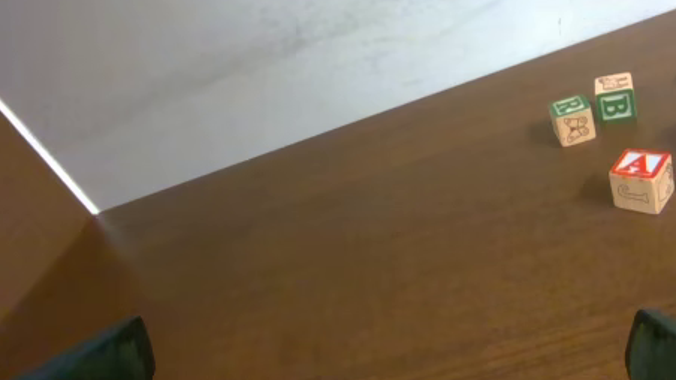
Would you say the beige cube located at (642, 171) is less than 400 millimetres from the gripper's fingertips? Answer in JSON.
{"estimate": true}
